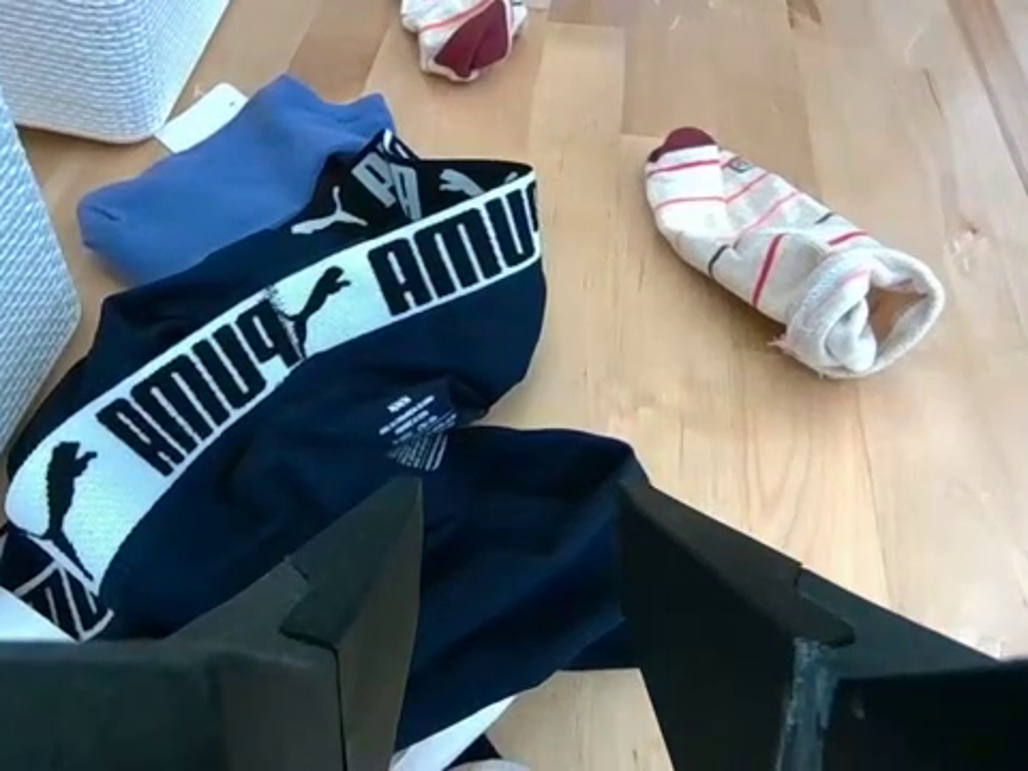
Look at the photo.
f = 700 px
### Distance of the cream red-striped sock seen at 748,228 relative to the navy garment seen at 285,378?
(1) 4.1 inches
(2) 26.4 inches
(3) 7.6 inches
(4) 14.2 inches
3

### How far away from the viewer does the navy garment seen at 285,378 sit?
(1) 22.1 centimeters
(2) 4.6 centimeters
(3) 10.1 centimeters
1

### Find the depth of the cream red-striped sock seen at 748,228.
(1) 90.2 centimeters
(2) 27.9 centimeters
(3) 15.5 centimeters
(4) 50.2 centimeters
2

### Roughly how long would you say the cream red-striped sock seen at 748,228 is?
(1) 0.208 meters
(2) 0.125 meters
2

